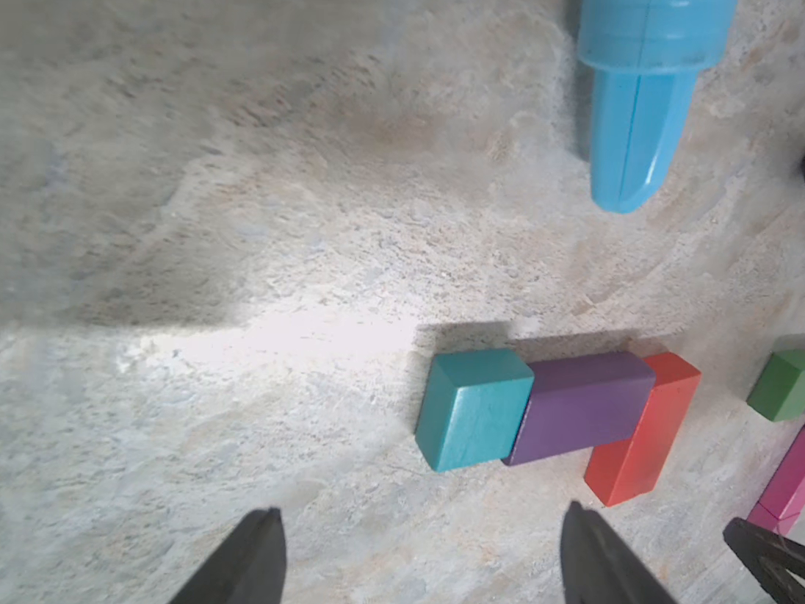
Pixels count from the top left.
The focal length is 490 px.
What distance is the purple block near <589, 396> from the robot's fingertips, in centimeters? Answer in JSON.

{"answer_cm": 8.8}

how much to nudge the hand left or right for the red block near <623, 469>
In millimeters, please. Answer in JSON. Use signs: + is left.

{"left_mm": -79}

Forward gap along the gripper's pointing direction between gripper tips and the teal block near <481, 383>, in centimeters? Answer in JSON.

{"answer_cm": 4.6}

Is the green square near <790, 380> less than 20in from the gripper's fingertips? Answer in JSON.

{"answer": true}

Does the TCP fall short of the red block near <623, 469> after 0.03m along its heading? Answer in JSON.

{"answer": true}

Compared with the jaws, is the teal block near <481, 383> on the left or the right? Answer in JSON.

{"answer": "right"}

